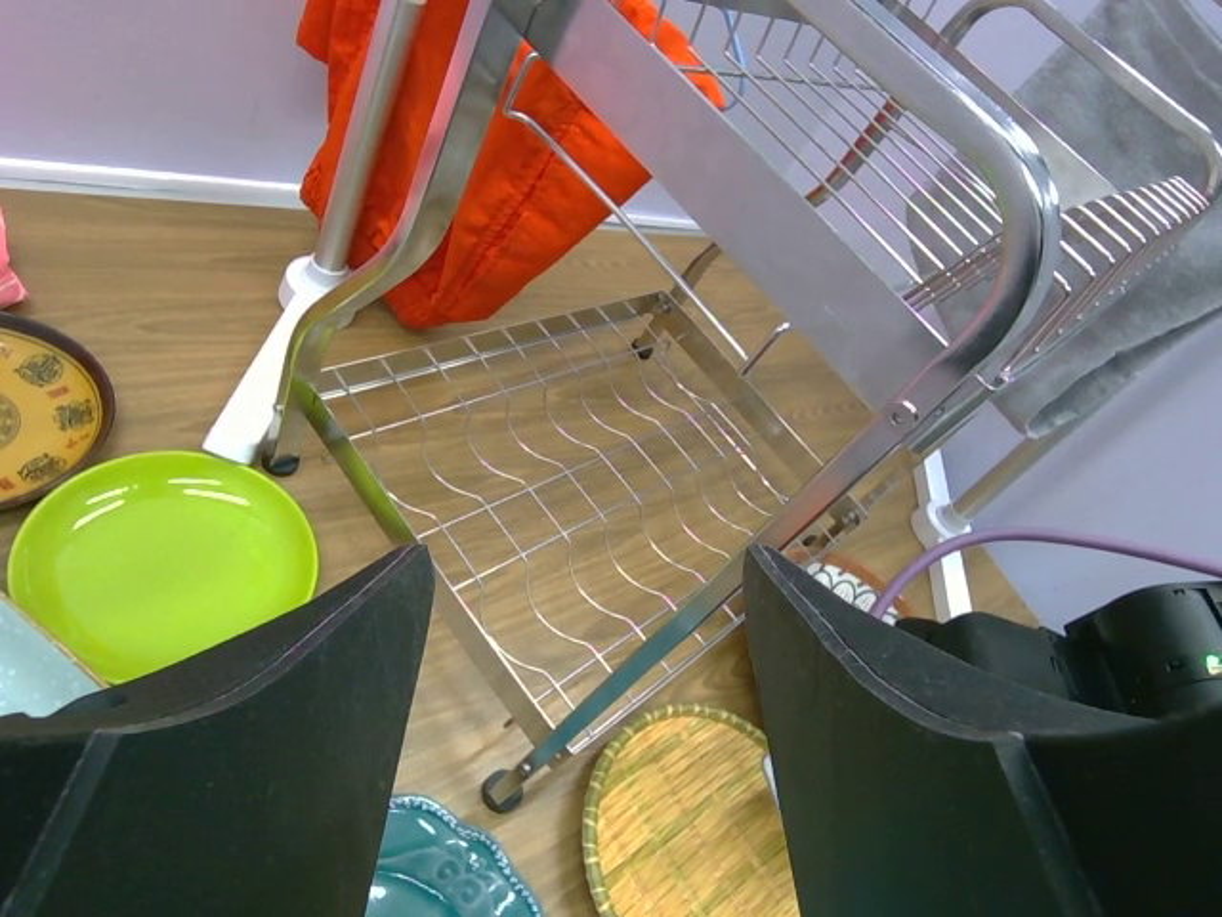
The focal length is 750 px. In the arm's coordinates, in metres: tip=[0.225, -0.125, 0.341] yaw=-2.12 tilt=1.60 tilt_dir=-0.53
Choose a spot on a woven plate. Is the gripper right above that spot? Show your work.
Woven plate: at (680, 820)
Spot straight below the gripper: (316, 899)
Gap right in the image ≈ 0.207 m
Gap up in the image ≈ 0.064 m
Image right, in the arm's axes = (cos(yaw), sin(yaw)) = (cos(-2.12), sin(-2.12)) = (-0.522, -0.853)
Image up, in the arm's axes = (-sin(yaw), cos(yaw)) = (0.853, -0.522)
Move = gap right × image right + gap up × image up = 0.207 × (-0.522, -0.853) + 0.064 × (0.853, -0.522) = (-0.053, -0.210) m
Target = tip + move = (0.225, -0.125) + (-0.053, -0.210) = (0.172, -0.335) m
Distance to move = √((-0.053)² + (-0.210)²) = 0.217 m
Lined up (within 0.02 m)? 0.217 ≥ 0.02, so no
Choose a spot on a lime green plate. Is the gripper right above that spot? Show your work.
Lime green plate: at (155, 554)
Spot straight below the gripper: (316, 899)
Gap right in the image ≈ -0.136 m
Gap up in the image ≈ 0.164 m
Image right, in the arm's axes = (cos(yaw), sin(yaw)) = (cos(-2.12), sin(-2.12)) = (-0.522, -0.853)
Image up, in the arm's axes = (-sin(yaw), cos(yaw)) = (0.853, -0.522)
Move = gap right × image right + gap up × image up = -0.136 × (-0.522, -0.853) + 0.164 × (0.853, -0.522) = (0.211, 0.030) m
Target = tip + move = (0.225, -0.125) + (0.211, 0.030) = (0.436, -0.095) m
Distance to move = √(0.211² + 0.030²) = 0.213 m
Lined up (within 0.02 m)? 0.213 ≥ 0.02, so no
